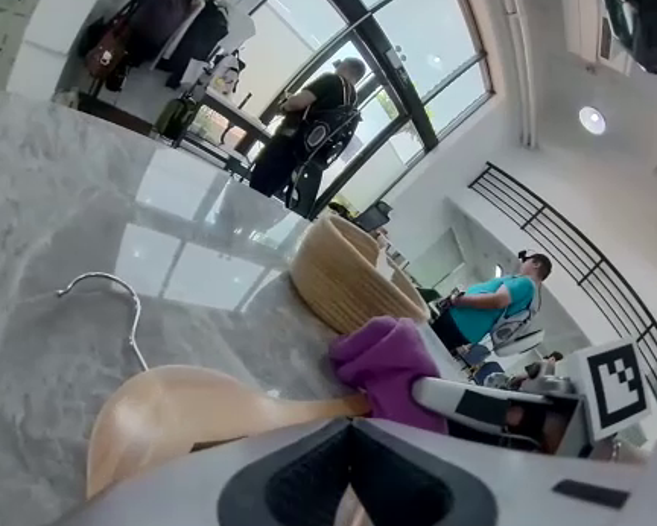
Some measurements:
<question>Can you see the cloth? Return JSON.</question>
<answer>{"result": true}</answer>
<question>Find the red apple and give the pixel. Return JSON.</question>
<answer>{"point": null}</answer>
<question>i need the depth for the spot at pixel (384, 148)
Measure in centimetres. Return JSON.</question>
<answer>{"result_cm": 373}</answer>
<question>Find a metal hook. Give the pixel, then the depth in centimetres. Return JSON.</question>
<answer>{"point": [137, 304], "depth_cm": 13}</answer>
